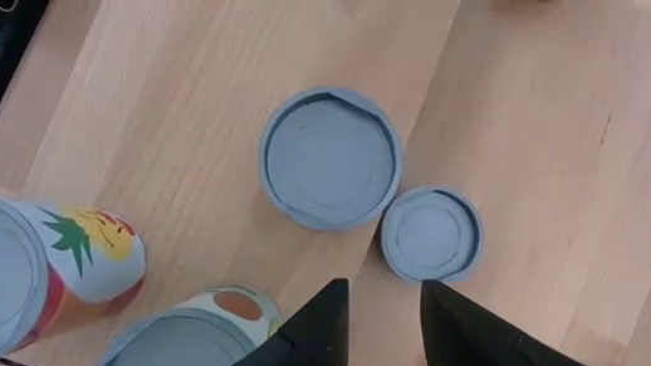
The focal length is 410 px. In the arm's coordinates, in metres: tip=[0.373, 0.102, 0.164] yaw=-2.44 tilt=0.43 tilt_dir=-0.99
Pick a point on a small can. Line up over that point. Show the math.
Small can: at (431, 235)
Spot straight below the gripper: (346, 270)
Offset right in the image ≈ 0.053 m
Offset up in the image ≈ 0.024 m
Image right, in the arm's axes = (cos(yaw), sin(yaw)) = (cos(-2.44), sin(-2.44)) = (-0.764, -0.645)
Image up, in the arm's axes = (-sin(yaw), cos(yaw)) = (0.645, -0.764)
Move = offset right × image right + offset up × image up = 0.053 × (-0.764, -0.645) + 0.024 × (0.645, -0.764) = (-0.025, -0.053) m
Target = tip + move = (0.373, 0.102) + (-0.025, -0.053) = (0.348, 0.049) m
Length of the move = √((-0.025)² + (-0.053)²) = 0.059 m
Lined up before moving (within 0.02 m)? 0.059 ≥ 0.02, so no
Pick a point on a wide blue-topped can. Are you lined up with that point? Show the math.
Wide blue-topped can: at (328, 157)
Spot straight below the gripper: (346, 270)
Offset right in the image ≈ -0.015 m
Offset up in the image ≈ 0.057 m
Image right, in the arm's axes = (cos(yaw), sin(yaw)) = (cos(-2.44), sin(-2.44)) = (-0.764, -0.645)
Image up, in the arm's axes = (-sin(yaw), cos(yaw)) = (0.645, -0.764)
Move = offset right × image right + offset up × image up = -0.015 × (-0.764, -0.645) + 0.057 × (0.645, -0.764) = (0.048, -0.034) m
Target = tip + move = (0.373, 0.102) + (0.048, -0.034) = (0.421, 0.068) m
Length of the move = √(0.048² + (-0.034)²) = 0.059 m
Lined up (within 0.02 m)? 0.059 ≥ 0.02, so no
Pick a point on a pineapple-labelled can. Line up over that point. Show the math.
Pineapple-labelled can: at (20, 277)
Spot straight below the gripper: (346, 270)
Offset right in the image ≈ -0.128 m
Offset up in the image ≈ 0.002 m
Image right, in the arm's axes = (cos(yaw), sin(yaw)) = (cos(-2.44), sin(-2.44)) = (-0.764, -0.645)
Image up, in the arm's axes = (-sin(yaw), cos(yaw)) = (0.645, -0.764)
Move = offset right × image right + offset up × image up = -0.128 × (-0.764, -0.645) + 0.002 × (0.645, -0.764) = (0.099, 0.081) m
Target = tip + move = (0.373, 0.102) + (0.099, 0.081) = (0.472, 0.183) m
Length of the move = √(0.099² + 0.081²) = 0.128 m
Lined up before moving (within 0.02 m)? 0.128 ≥ 0.02, so no
